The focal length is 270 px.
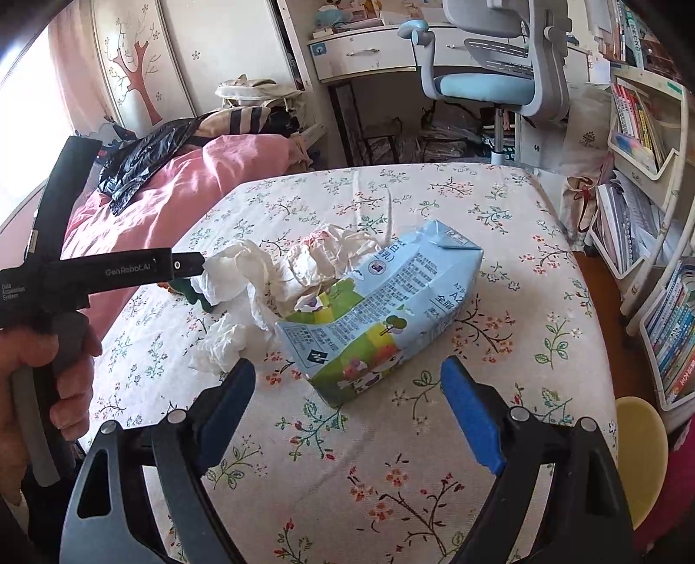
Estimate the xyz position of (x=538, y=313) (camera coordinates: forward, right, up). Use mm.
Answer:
(152, 133, -15)

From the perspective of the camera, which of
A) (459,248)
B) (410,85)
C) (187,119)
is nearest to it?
(459,248)

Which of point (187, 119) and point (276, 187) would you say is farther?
point (187, 119)

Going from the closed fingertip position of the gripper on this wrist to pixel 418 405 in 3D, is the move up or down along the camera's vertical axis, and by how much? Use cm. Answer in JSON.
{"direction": "down", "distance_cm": 2.7}

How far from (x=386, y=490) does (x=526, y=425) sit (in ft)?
0.27

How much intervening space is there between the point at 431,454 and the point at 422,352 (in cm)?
6.4

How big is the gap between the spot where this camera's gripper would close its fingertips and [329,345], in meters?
0.01

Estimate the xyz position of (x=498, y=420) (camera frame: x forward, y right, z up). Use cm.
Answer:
(6.7, 4.7, -4.0)

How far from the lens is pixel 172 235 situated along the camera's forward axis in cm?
36.9

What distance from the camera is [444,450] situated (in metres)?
0.11

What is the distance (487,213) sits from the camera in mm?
242

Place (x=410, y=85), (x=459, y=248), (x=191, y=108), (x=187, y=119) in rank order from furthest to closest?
1. (x=410, y=85)
2. (x=191, y=108)
3. (x=187, y=119)
4. (x=459, y=248)

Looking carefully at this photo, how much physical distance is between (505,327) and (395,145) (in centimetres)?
134.0

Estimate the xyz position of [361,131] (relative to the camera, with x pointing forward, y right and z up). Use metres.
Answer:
(1.338, 0.079, 0.922)

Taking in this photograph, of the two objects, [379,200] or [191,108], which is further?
[191,108]

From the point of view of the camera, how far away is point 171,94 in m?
0.87

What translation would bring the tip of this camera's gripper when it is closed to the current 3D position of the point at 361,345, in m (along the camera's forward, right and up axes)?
(0.003, 0.006, 0.010)

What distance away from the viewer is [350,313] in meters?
0.15

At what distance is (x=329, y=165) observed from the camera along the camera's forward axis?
1.14 m

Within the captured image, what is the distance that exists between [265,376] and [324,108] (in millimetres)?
1170

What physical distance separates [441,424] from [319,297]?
0.337 ft

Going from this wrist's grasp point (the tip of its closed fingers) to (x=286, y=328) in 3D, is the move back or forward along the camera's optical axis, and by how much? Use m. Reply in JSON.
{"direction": "forward", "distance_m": 0.021}

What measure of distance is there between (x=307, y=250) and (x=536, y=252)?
19.4cm

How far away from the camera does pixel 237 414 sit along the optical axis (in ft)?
0.29

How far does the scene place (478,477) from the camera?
9.6cm

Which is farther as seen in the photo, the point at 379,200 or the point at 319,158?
the point at 319,158

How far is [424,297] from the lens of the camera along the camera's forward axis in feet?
0.47
